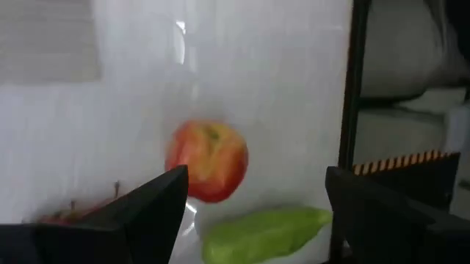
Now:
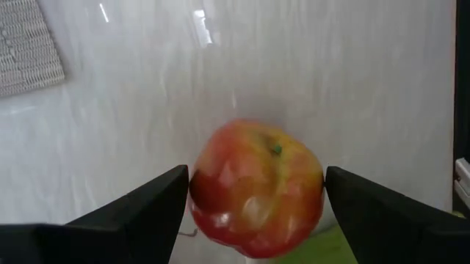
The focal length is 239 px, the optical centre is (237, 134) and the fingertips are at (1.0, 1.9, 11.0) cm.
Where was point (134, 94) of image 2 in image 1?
[137, 90]
